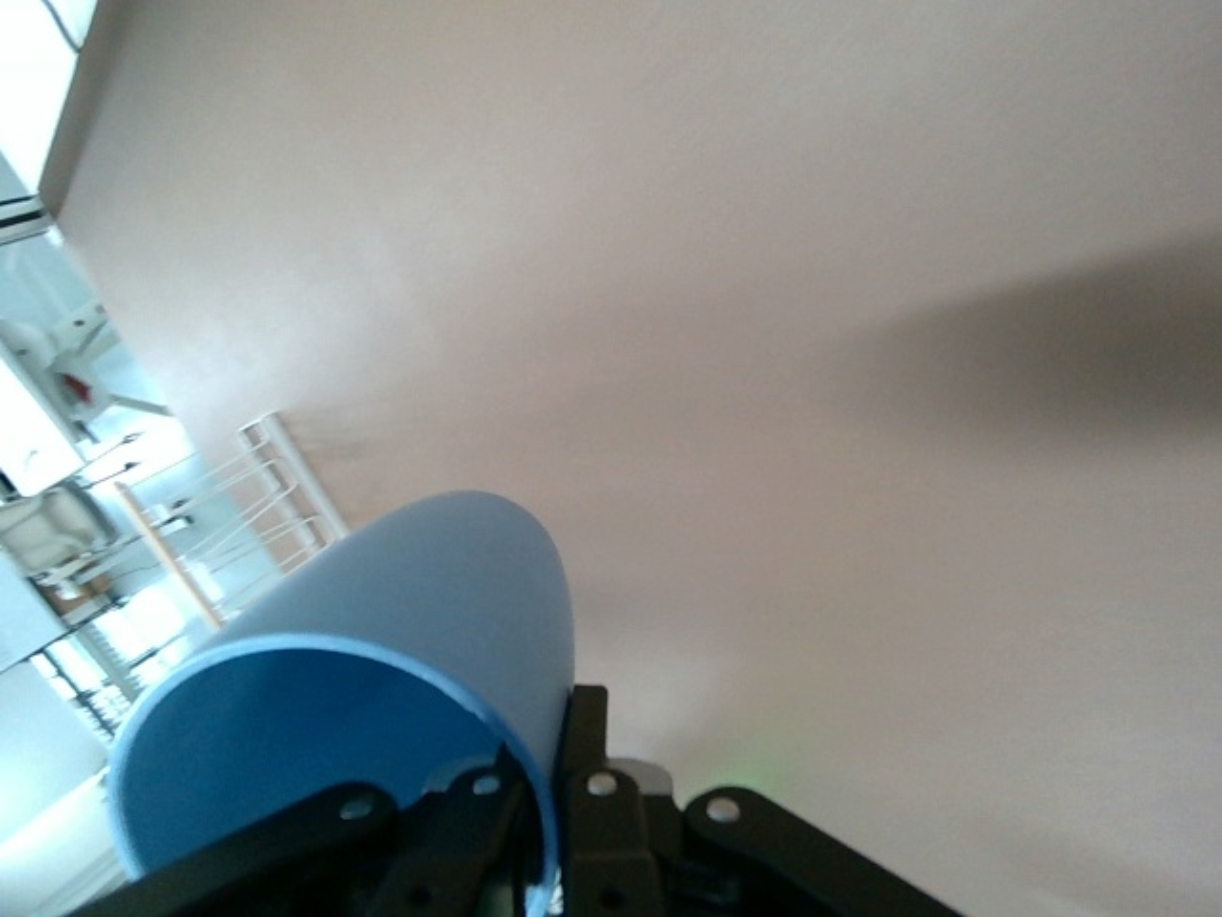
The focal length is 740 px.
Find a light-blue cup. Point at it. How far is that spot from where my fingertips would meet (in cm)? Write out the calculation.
Where the fingertips would meet: pixel (567, 730), depth ≈ 16.4 cm
Light-blue cup: pixel (409, 654), depth ≈ 11.3 cm
Forward = object depth - fingertip depth = 11.3 - 16.4 = -5.1 cm
Right of the fingertips ≈ -2.1 cm
Down from the fingertips ≈ -3.0 cm
Distance = √(forward² + right² + down²) = √((-5.1)² + (-2.1)² + (-3.0)²) = 6.3 cm
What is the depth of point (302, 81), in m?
0.546
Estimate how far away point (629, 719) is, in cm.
75.8
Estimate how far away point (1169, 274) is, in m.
0.281
